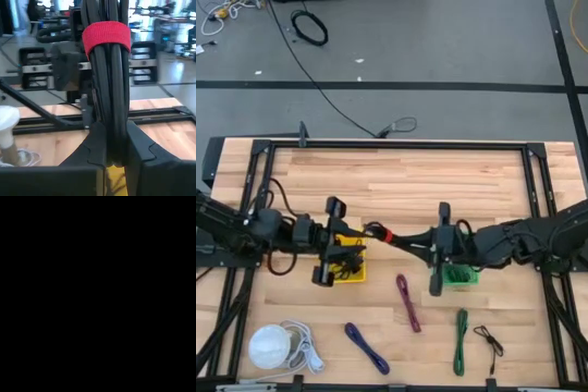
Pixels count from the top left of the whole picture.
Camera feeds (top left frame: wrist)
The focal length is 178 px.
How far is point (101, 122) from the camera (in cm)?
10.0
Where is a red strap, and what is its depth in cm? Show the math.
Location: (106, 35)
Opposite edges: (83, 43), (130, 33)
Apparent size = sqrt((130 - 83)^2 + (43 - 33)^2) = 48 px
Real size: about 2.8 cm
Distance = focal length * real size / apparent size = 178 * 2.8 / 48 = 10.4 cm
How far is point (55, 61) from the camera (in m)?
0.21
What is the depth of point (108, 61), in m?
0.10
